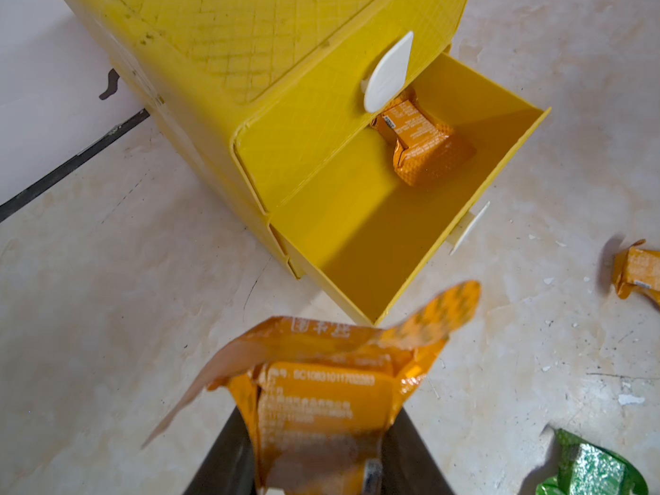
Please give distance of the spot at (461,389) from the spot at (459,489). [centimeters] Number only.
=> 7.0
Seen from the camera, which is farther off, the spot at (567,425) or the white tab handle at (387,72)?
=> spot at (567,425)
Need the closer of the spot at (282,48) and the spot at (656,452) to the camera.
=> spot at (282,48)
